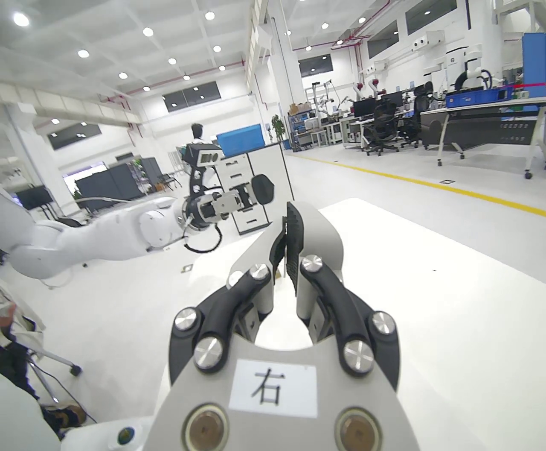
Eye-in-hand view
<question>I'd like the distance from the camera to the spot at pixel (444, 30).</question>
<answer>424.5 cm</answer>
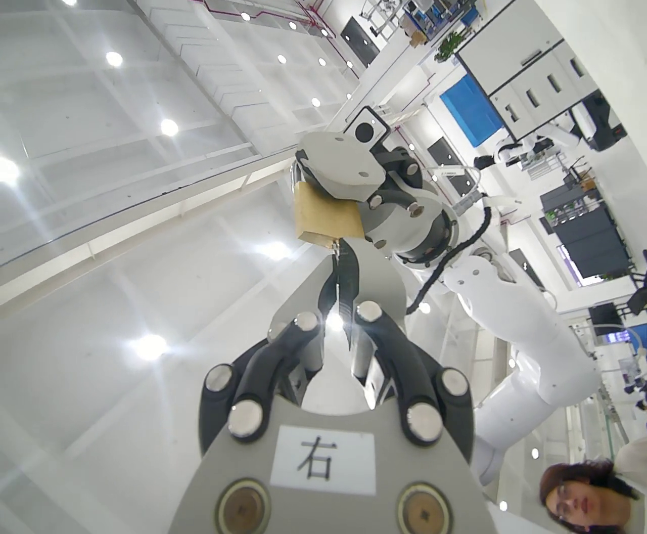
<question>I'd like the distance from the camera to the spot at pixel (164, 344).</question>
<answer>249.3 cm</answer>
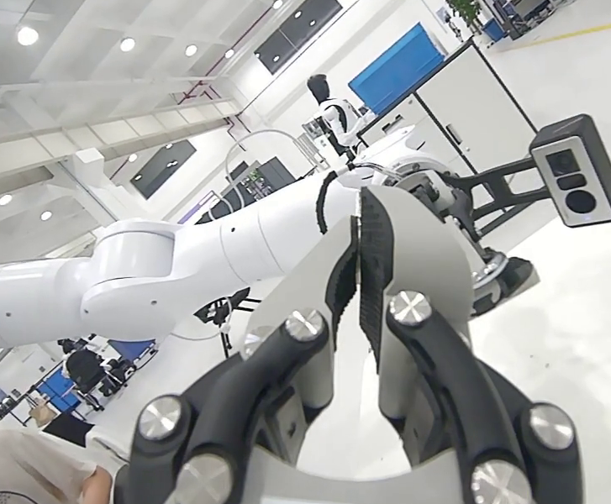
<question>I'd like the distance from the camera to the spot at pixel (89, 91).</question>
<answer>504.1 cm</answer>
